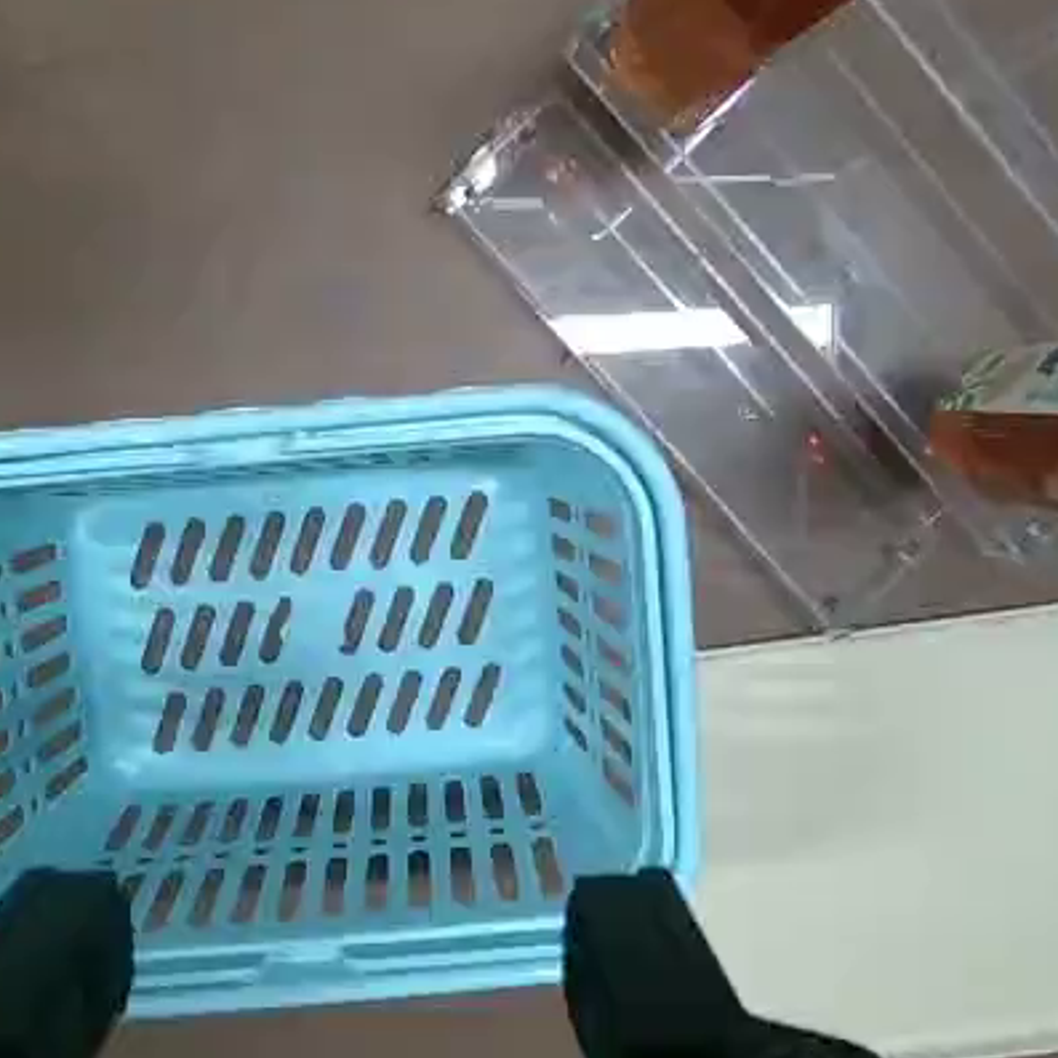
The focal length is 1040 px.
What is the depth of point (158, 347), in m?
0.55
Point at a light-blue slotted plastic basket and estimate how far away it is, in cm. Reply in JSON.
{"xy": [334, 672], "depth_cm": 56.9}
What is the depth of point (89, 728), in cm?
55.7
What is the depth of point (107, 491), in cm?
54.1
